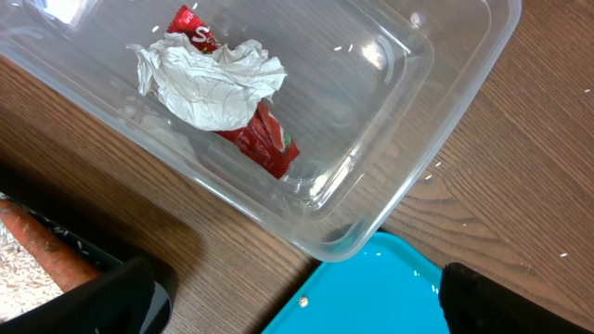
Measured from the fingertips, the red wrapper @ (x=263, y=140) is 145 millimetres away.
For the fingers to point right at the white tissue @ (x=213, y=86), the wrist-cam view says move up.
The side of the gripper that the white tissue @ (x=213, y=86) is on is the left.
